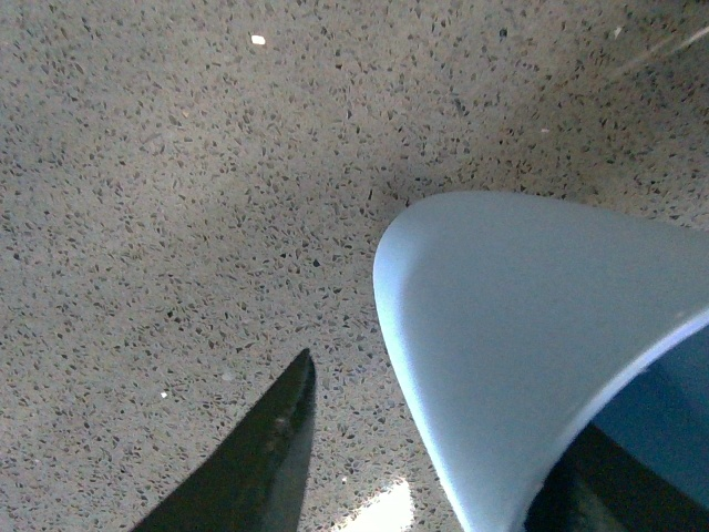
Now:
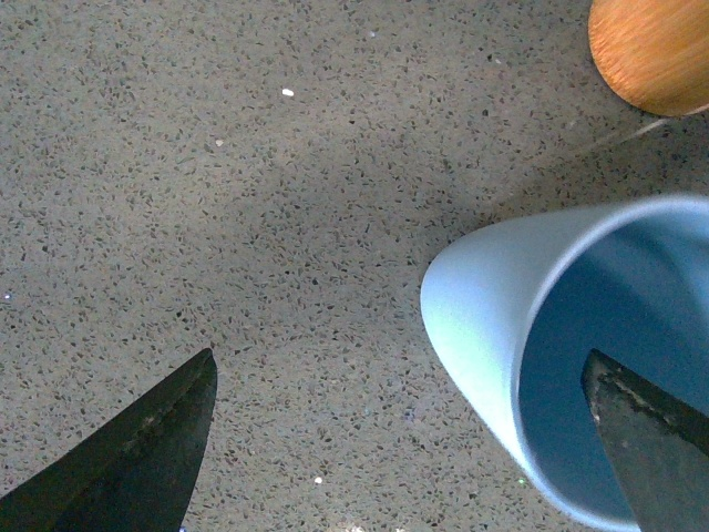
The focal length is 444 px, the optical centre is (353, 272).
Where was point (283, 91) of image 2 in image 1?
[251, 39]
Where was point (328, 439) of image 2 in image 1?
[350, 436]
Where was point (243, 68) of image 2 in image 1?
[200, 16]
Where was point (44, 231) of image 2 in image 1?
[12, 236]
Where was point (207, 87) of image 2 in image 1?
[163, 45]
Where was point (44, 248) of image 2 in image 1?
[16, 256]
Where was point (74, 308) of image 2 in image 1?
[59, 318]
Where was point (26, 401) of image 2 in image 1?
[27, 419]
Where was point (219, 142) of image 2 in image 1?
[186, 111]
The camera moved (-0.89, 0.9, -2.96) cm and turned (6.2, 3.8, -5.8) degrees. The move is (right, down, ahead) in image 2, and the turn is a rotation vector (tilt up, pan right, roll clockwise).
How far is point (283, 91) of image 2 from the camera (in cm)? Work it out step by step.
In image 1: (251, 39)
Lens distortion: small
With the camera's turn undone = (251, 39) rotated by (-6.2, -3.8, 5.8) degrees = (247, 84)
Shift in x = 247 - 283 = -36 px
Pixels from centre = 247 - 353 = -106 px
Depth = (focal length * move right - pixels from centre * move ahead) / shift = (444 * (-0.89) - (-106) * (-2.96)) / (-36) = (-395.16 - 313.76) / (-36) = -708.92 / (-36) = 19.7 cm
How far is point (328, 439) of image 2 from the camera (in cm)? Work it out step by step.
In image 1: (350, 436)
Lens distortion: small
With the camera's turn undone = (350, 436) rotated by (-6.2, -3.8, 5.8) degrees = (300, 491)
Shift in y = 491 - 439 = 52 px
Pixels from centre = 491 - 272 = 219 px
Depth = (focal length * move down - pixels from centre * move ahead) / shift = (444 * 0.9 - 219 * (-2.96)) / 52 = (399.6 - (-648.24)) / 52 = 1047.84 / 52 = 20.2 cm
